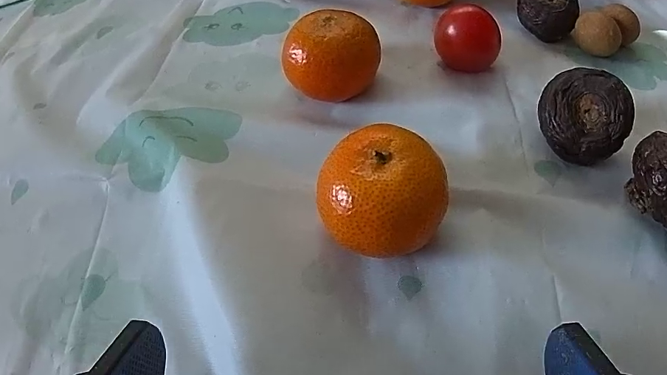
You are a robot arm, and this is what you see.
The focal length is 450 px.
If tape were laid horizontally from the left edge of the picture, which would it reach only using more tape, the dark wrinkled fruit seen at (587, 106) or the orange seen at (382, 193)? the dark wrinkled fruit
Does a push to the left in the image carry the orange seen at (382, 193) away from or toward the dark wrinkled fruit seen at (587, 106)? away from
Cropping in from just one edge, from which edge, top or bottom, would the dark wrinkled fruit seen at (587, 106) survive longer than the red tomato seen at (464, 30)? top
